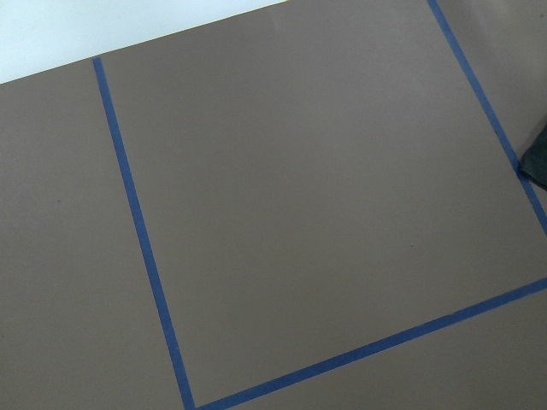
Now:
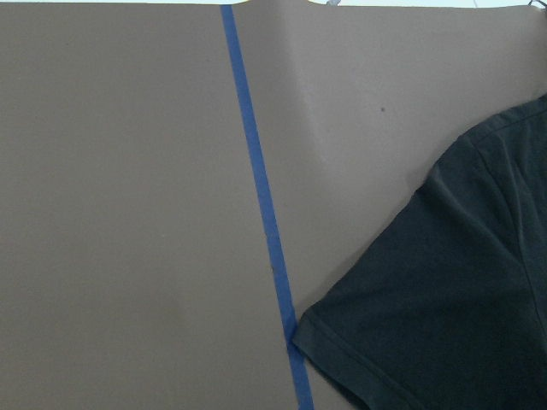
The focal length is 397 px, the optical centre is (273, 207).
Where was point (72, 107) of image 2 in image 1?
[346, 59]
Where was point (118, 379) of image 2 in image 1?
[428, 203]
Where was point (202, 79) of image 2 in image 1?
[416, 21]
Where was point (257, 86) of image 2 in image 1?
[452, 17]
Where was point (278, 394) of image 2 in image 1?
[518, 200]
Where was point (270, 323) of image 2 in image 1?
[503, 163]
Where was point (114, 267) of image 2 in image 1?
[405, 146]
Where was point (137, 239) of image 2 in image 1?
[411, 129]
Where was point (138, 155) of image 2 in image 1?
[394, 80]
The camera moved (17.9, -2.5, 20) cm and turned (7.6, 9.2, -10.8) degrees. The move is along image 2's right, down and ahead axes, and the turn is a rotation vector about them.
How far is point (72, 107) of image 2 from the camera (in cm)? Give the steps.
In image 1: (346, 59)
Lens distortion: small
With the camera's turn undone = (346, 59) rotated by (-7.6, -9.2, 10.8) degrees = (300, 128)
Disparity in x = 300 - 72 = 228 px
Pixels from centre = 300 - 273 = 27 px
Depth = (focal length * move right - pixels from centre * move ahead) / disparity = (397 * 17.9 - 27 * 20) / 228 = (7106.3 - 540) / 228 = 6566.3 / 228 = 28.8 cm
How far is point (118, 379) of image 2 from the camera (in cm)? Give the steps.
In image 1: (428, 203)
Lens distortion: small
With the camera's turn undone = (428, 203) rotated by (-7.6, -9.2, 10.8) degrees = (353, 277)
Disparity in x = 353 - 118 = 235 px
Pixels from centre = 353 - 273 = 80 px
Depth = (focal length * move right - pixels from centre * move ahead) / disparity = (397 * 17.9 - 80 * 20) / 235 = (7106.3 - 1600) / 235 = 5506.3 / 235 = 23.4 cm
